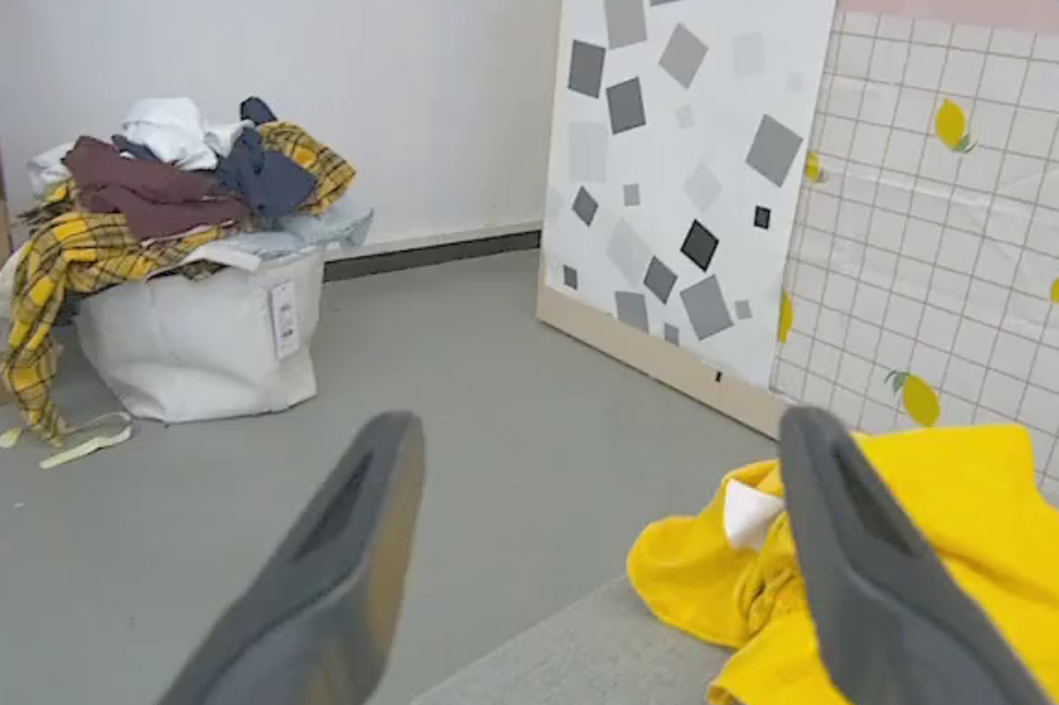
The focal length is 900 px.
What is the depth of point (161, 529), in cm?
112.7
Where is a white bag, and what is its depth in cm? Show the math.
Pixel: (196, 341)
Opposite edges: (94, 367), (316, 325)
Apparent size = sqrt((316 - 94)**2 + (367 - 325)**2) = 226 px
Actual size ~ 33.7 cm
Distance = focal length * actual size / apparent size = 900 * 33.7 / 226 = 134.2 cm
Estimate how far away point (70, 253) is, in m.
1.154
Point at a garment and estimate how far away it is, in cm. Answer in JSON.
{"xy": [1023, 553], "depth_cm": 37.5}
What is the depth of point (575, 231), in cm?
162.3
